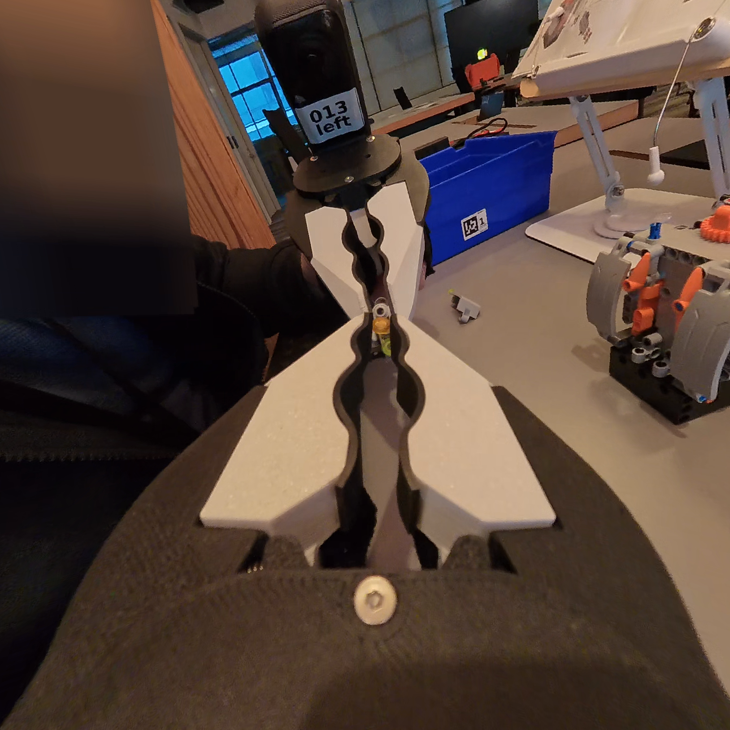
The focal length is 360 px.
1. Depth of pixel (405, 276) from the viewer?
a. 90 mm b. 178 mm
b
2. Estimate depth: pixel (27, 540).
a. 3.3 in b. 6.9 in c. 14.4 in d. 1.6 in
b
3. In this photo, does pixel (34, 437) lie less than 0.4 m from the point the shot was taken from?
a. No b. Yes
b
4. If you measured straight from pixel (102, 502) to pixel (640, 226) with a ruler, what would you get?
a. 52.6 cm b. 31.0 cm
a
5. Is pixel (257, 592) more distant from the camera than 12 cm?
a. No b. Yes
a
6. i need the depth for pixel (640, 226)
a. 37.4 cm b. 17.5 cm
a
